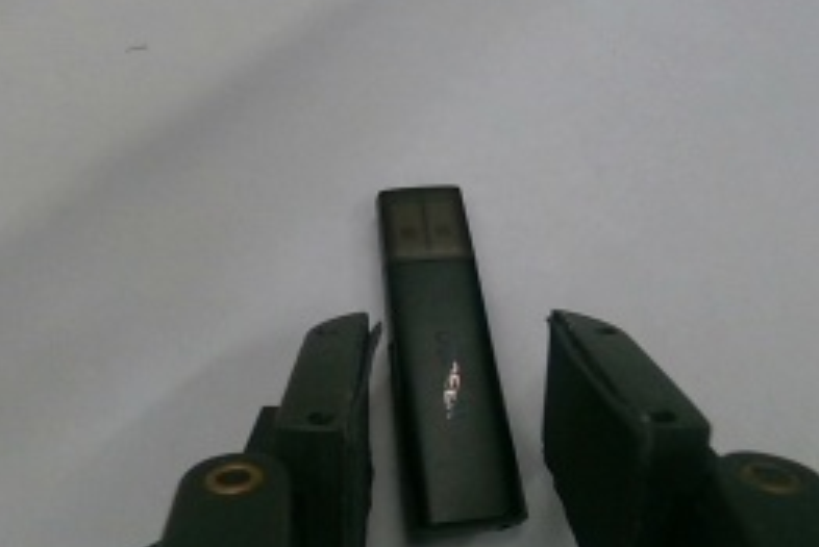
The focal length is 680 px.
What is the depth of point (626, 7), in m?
0.156
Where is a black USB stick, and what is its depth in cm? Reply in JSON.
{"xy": [454, 432], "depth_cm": 10.6}
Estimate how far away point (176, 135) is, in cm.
13.5
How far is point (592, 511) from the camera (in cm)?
8.1
